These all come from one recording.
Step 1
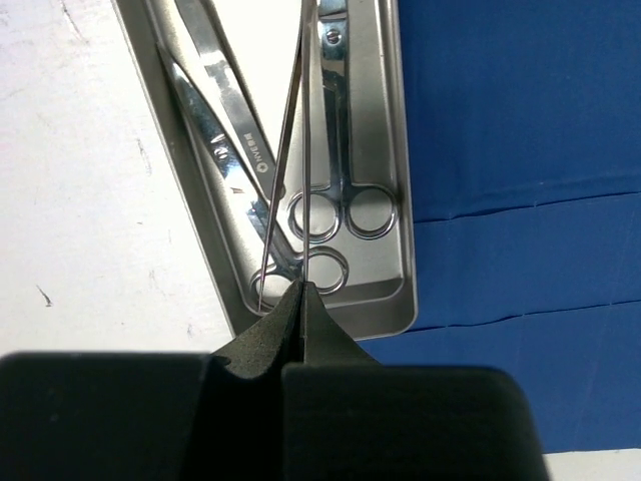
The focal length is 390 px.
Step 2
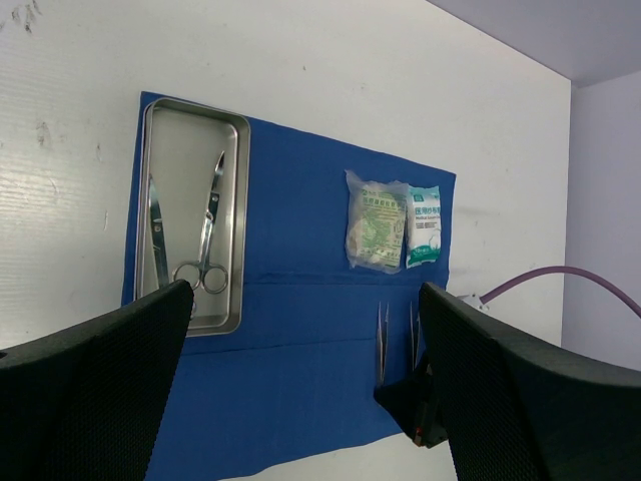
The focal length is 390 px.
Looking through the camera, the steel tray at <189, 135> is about 360 millimeters away.
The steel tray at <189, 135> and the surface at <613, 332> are 806 millimeters apart.
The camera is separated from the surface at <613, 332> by 723 millimeters.
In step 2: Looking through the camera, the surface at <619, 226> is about 723 millimeters away.
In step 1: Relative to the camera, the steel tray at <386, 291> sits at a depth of 207 millimeters.
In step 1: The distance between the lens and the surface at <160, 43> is 153 millimeters.
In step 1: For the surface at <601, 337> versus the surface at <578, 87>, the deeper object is the surface at <601, 337>.
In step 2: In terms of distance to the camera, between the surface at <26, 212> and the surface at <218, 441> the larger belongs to the surface at <218, 441>.
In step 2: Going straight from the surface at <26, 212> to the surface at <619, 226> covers 893 millimeters.
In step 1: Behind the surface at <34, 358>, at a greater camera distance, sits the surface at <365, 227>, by 156 millimeters.
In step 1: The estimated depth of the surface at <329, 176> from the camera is 179 millimeters.
